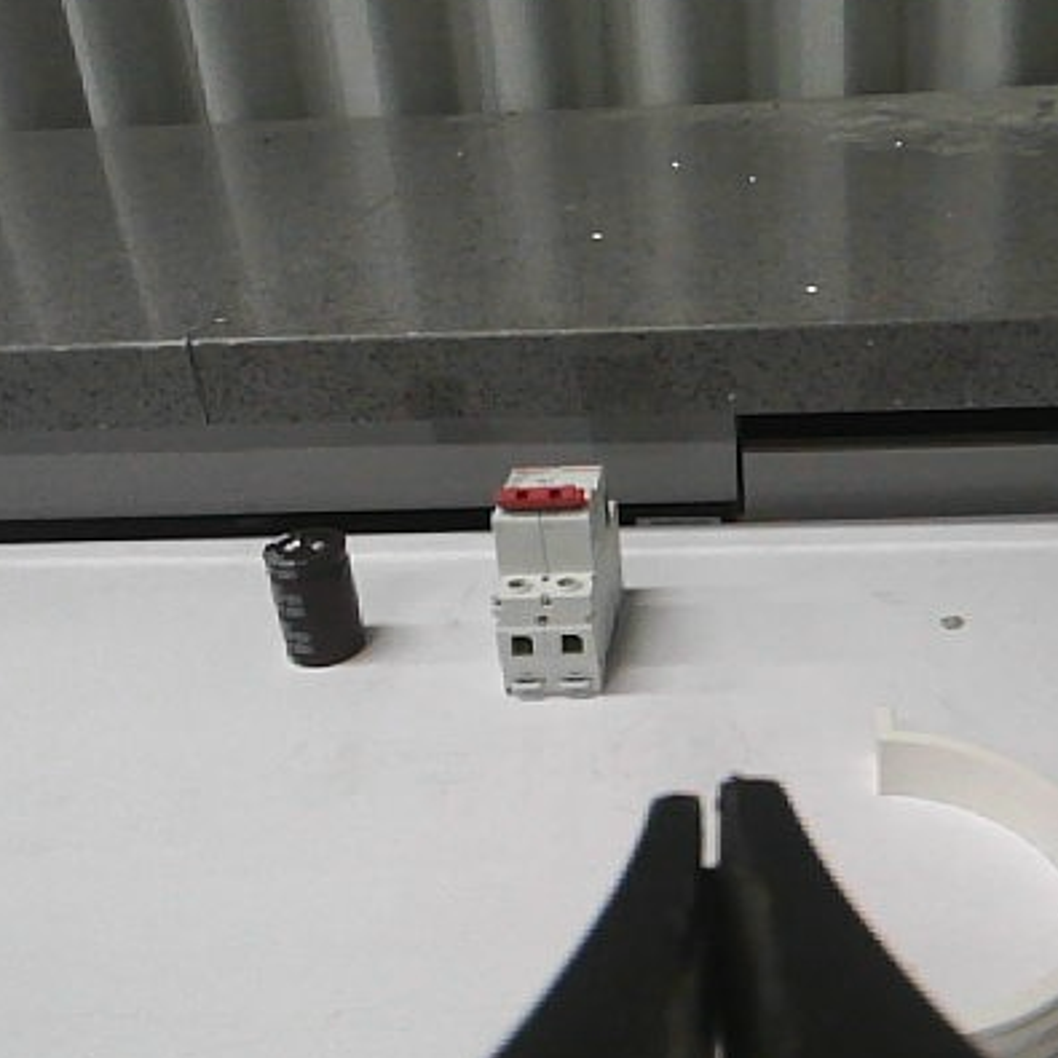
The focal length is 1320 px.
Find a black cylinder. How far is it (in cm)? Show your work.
Position in the image: (306, 561)
Endpoints: (300, 530), (331, 663)
Apparent span = √((331 − 300)² + (663 − 530)²) = 137 px
Real span ≈ 5.2 cm
Depth = focal length × real span / apparent span = 1320 × 5.2 / 137 = 50.1 cm
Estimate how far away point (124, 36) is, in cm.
107.9
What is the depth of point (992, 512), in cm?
59.1
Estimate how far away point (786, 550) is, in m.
0.568
